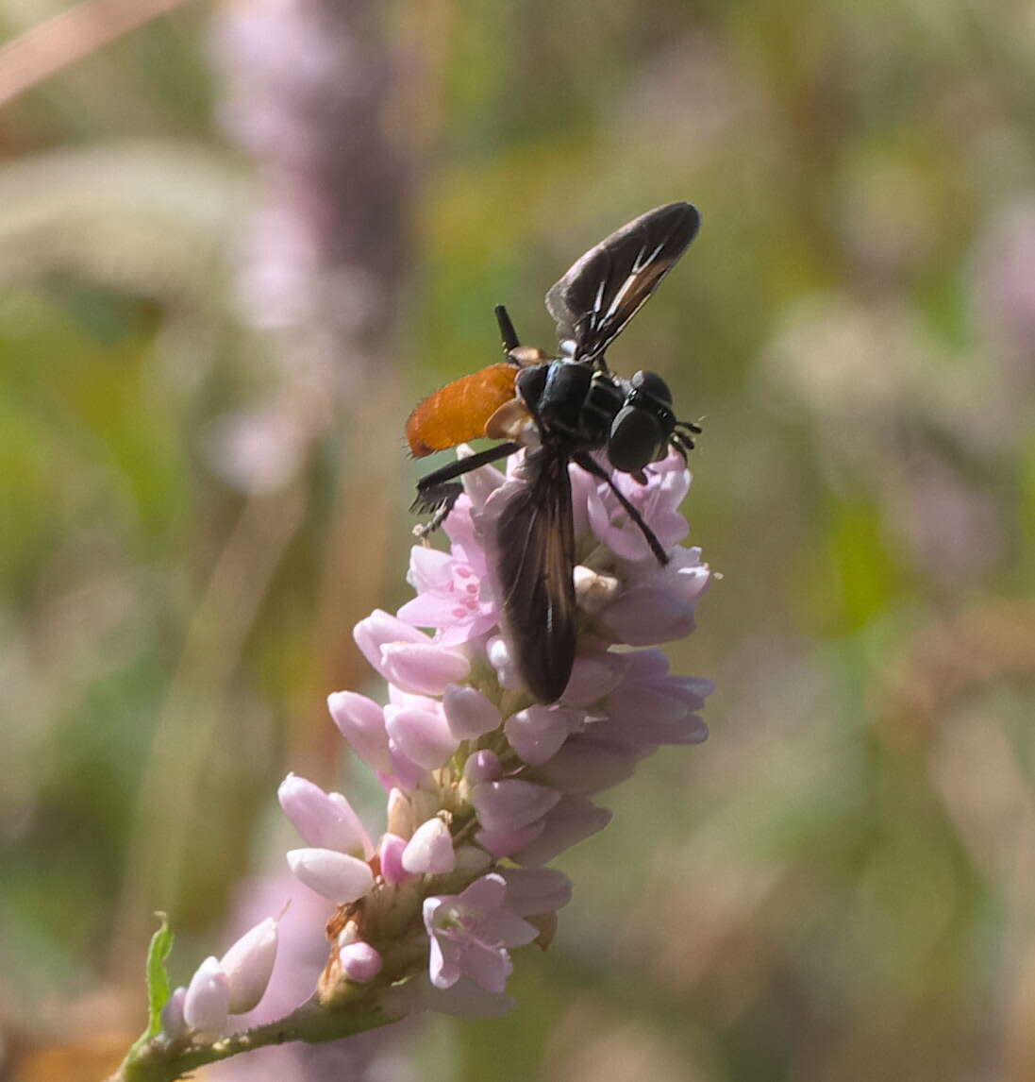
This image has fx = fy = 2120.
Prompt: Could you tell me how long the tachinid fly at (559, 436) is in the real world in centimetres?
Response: 1.5 cm

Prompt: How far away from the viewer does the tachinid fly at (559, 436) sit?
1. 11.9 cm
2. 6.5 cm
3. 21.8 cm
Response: 2

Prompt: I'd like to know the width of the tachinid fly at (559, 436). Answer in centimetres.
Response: 0.8 cm

